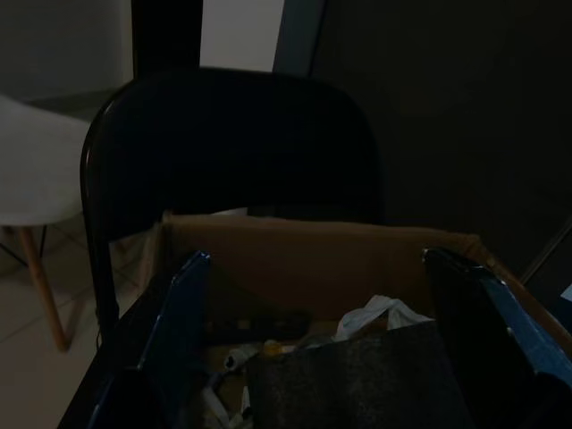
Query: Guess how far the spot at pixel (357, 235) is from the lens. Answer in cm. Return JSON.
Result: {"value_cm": 50.2}
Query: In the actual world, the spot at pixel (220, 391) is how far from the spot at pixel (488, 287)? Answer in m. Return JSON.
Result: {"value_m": 0.413}
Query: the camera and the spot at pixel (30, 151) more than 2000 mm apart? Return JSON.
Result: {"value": false}
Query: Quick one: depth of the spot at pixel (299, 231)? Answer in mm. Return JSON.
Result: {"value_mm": 478}
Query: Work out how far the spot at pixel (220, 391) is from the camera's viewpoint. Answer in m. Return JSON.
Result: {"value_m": 0.422}
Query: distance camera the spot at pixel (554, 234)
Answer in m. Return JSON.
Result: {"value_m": 0.575}
